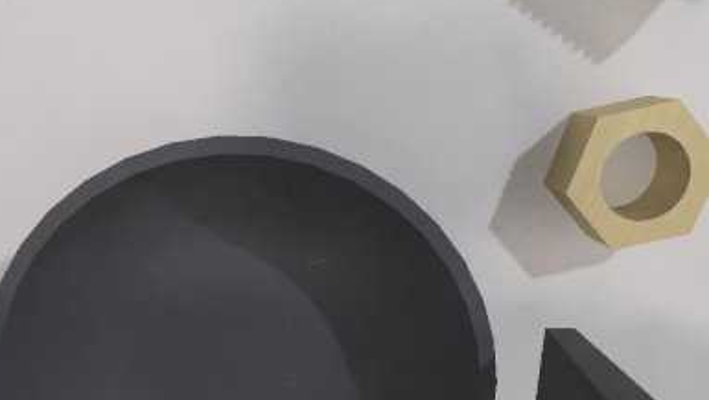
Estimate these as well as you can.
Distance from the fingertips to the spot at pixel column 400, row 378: four centimetres.
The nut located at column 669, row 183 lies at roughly fifteen centimetres from the camera.
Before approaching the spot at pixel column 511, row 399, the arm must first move six centimetres right and two centimetres down.
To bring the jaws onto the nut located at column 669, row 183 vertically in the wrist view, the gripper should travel three centimetres up.
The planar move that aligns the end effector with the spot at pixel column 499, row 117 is five centimetres right and four centimetres up.
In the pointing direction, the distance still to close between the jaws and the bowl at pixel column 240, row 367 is three centimetres.
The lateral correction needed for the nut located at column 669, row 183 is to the right.
